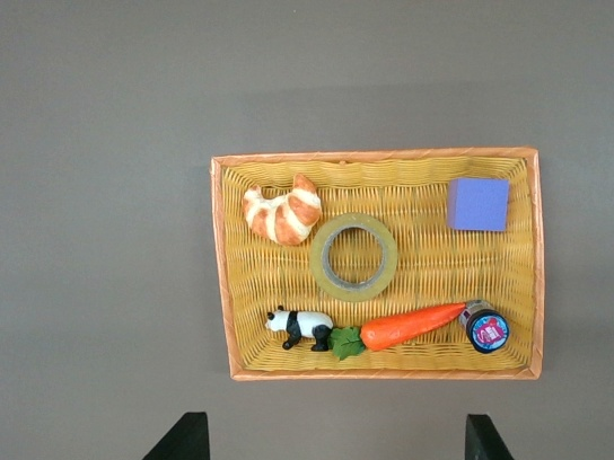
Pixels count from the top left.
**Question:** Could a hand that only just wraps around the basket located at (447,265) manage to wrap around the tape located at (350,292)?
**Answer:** Yes.

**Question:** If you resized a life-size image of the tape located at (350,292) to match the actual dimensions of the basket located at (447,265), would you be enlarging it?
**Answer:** Yes.

